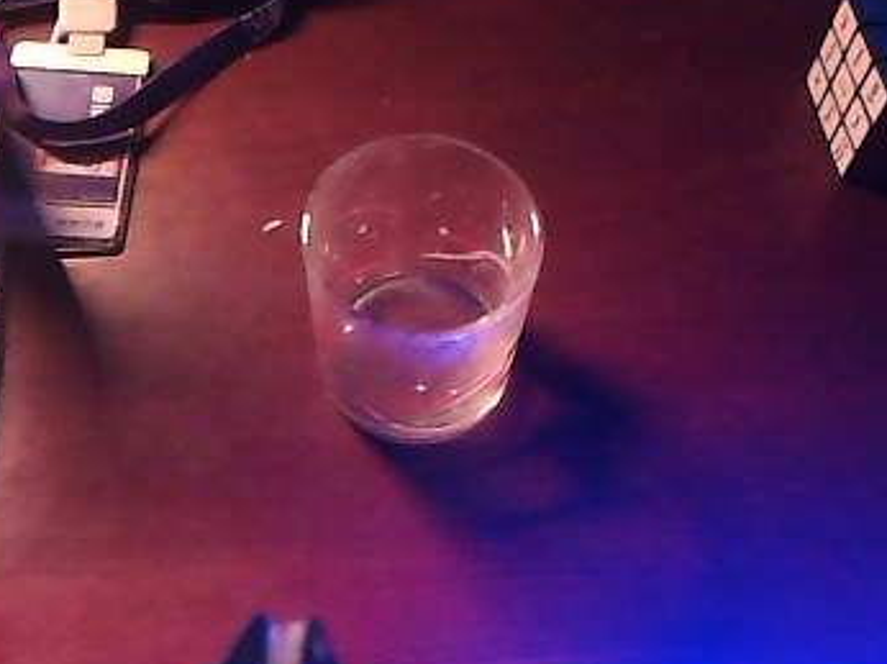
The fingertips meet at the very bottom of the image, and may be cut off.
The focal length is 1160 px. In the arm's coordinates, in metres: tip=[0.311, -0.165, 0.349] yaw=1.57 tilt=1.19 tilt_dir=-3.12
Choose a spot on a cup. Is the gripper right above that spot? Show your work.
Cup: at (424, 285)
Where the gripper would land: below the image
Gap right in the image: about 0.008 m
Gap up in the image: about 0.225 m
Image right, in the arm's axes = (cos(yaw), sin(yaw)) = (cos(1.57), sin(1.57)) = (0.001, 1.000)
Image up, in the arm's axes = (-sin(yaw), cos(yaw)) = (-1.000, 0.001)
Move = gap right * image right + gap up * image up = 0.008 * (0.001, 1.000) + 0.225 * (-1.000, 0.001) = (-0.225, 0.008) m
Goal = tip + move = (0.311, -0.165) + (-0.225, 0.008) = (0.086, -0.157) m
Distance to move = sqrt((-0.225)^2 + 0.008^2) = 0.225 m
Lined up (within 0.02 m)? 0.225 >= 0.02, so no
